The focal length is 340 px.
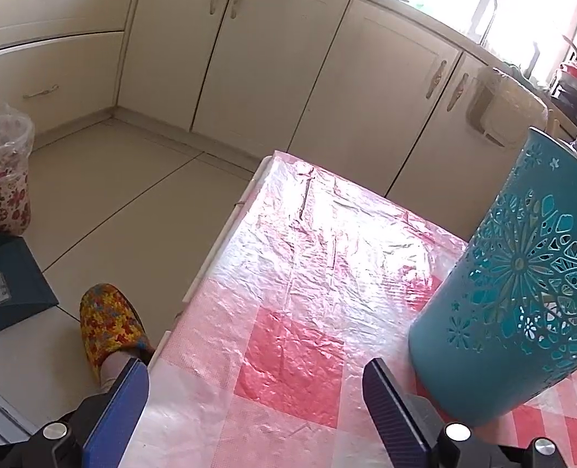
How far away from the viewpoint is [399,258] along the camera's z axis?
29.0 centimetres

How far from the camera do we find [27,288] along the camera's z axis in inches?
20.94

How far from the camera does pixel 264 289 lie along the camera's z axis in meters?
0.193

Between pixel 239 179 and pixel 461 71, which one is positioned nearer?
pixel 461 71

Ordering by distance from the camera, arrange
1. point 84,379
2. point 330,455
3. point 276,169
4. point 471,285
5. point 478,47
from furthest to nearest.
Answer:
point 478,47
point 84,379
point 276,169
point 471,285
point 330,455

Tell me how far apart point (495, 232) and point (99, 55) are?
129.1 centimetres

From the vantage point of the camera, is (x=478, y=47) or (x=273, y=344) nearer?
(x=273, y=344)

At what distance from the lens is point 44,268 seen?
1.982 feet

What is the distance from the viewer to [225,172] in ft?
3.918

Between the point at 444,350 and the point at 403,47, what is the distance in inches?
39.09

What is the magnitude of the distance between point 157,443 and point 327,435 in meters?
0.079

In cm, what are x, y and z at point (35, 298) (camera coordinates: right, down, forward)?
(-50.3, 11.5, 52.5)

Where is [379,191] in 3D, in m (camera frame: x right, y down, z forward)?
(0.317, -0.151, 1.143)

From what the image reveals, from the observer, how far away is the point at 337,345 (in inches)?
7.28

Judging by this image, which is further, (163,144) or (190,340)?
(163,144)

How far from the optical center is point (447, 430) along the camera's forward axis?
0.068 metres

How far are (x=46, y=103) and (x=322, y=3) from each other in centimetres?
92.6

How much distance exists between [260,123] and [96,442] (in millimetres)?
1154

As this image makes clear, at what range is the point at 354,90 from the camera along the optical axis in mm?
992

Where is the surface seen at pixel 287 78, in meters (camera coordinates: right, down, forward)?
(0.008, -0.512, 1.023)

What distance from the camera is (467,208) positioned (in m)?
1.071

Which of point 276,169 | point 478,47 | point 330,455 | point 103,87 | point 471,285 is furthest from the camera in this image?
point 103,87
